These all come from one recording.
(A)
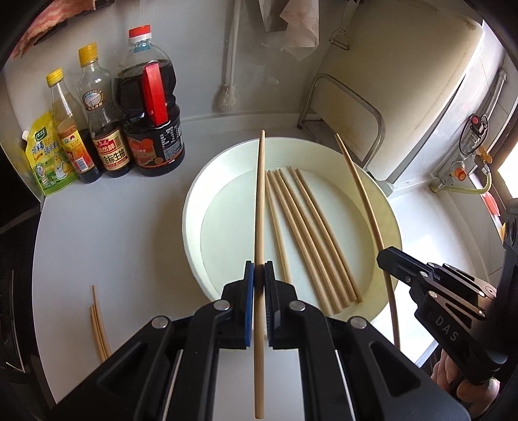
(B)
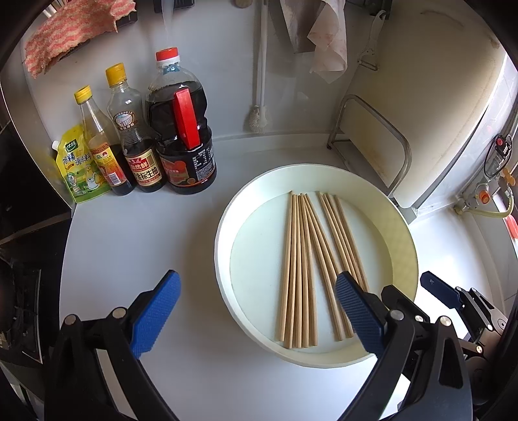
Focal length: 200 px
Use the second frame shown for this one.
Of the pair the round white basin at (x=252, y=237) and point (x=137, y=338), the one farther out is the round white basin at (x=252, y=237).
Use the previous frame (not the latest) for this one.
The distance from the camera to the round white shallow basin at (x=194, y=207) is 22.9 cm.
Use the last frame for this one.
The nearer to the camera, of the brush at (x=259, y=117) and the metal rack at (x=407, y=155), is the metal rack.
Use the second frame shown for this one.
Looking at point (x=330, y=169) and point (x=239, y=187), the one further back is point (x=239, y=187).
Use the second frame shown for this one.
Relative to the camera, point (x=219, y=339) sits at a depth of 23.3 cm.
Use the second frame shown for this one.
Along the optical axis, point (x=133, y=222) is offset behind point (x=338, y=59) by 11.2 cm.
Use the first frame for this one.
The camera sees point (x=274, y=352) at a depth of 20.8 cm.
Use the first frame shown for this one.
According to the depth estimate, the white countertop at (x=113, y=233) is 25.7 cm from the camera.
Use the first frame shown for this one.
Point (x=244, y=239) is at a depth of 26.0 cm.
